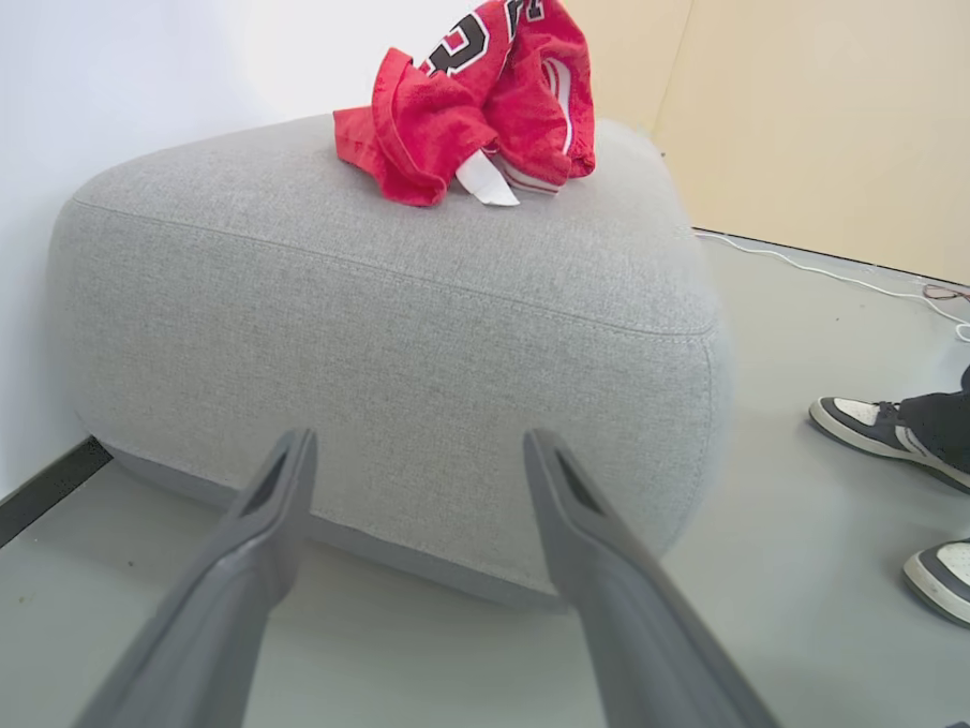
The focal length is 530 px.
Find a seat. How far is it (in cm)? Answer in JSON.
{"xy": [388, 323], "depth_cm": 33.3}
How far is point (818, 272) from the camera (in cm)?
151.9
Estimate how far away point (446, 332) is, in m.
0.33
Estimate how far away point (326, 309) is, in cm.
34.2
